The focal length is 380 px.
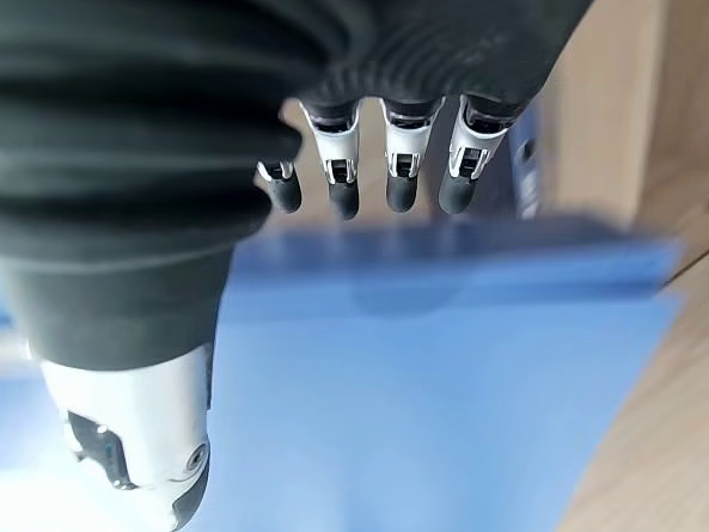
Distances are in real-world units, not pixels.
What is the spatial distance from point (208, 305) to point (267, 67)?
0.117 feet

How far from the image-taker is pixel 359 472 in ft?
0.587

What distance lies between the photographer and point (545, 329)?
0.118 metres

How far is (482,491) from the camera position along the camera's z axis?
0.181m

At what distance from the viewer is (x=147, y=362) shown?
2.25 inches

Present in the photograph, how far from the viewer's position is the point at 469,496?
0.184m

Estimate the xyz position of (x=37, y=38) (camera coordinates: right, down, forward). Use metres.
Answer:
(-0.026, -0.019, 0.030)

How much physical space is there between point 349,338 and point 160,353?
74 millimetres

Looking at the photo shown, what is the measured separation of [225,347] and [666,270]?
0.130 metres

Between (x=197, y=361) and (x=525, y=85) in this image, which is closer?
(x=197, y=361)

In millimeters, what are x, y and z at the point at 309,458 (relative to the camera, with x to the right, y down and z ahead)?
(-21, 90, 171)

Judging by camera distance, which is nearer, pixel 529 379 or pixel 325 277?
pixel 325 277

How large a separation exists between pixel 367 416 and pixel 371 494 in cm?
6.4

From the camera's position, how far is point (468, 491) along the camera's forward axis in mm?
182

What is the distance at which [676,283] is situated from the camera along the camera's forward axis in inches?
22.23

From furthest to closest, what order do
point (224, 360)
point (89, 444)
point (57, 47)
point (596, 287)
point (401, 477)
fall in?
point (401, 477)
point (224, 360)
point (596, 287)
point (89, 444)
point (57, 47)

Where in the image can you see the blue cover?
(440, 403)

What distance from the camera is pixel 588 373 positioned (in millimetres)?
131
